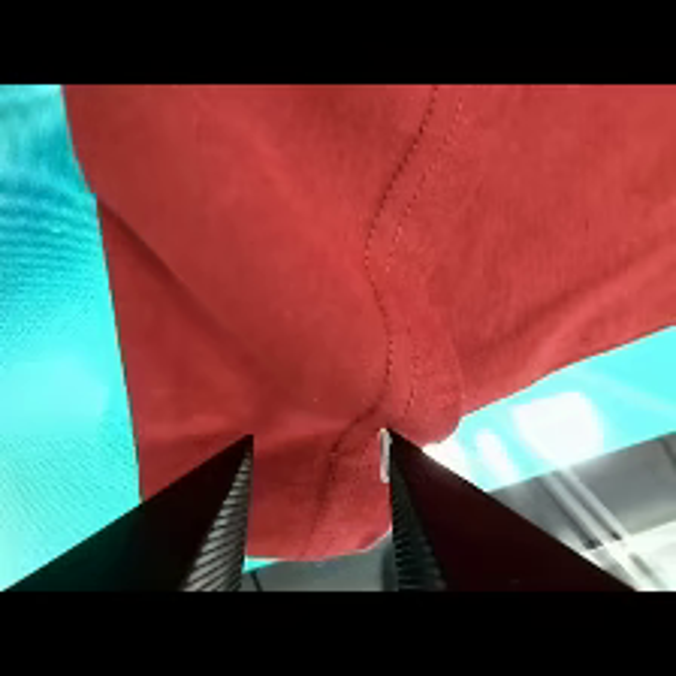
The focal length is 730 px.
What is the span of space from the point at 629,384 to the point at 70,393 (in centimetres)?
18.6

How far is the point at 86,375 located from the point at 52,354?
0.036 feet

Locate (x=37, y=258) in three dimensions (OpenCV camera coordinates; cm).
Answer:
(-7.0, -2.3, 18.2)

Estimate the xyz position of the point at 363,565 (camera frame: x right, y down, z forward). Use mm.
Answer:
(18, 80, 269)

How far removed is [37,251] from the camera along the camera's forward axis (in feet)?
0.59

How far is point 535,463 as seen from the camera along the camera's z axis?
0.26 meters

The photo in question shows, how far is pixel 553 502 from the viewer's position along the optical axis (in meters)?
0.28

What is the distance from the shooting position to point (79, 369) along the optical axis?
20.2cm

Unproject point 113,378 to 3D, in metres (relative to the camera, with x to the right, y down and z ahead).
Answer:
(-0.057, 0.008, 0.206)

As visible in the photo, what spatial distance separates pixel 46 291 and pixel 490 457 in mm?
157

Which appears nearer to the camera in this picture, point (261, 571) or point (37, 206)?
point (37, 206)

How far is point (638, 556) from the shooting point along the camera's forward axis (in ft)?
0.99

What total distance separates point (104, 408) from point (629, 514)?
20.7cm

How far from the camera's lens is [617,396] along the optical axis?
256 millimetres

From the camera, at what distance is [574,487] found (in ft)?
0.90

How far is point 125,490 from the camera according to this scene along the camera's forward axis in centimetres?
22.7

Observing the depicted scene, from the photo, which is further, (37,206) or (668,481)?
(668,481)

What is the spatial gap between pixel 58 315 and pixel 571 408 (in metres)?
0.17

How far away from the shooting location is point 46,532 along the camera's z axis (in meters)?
0.23

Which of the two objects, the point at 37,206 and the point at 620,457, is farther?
the point at 620,457
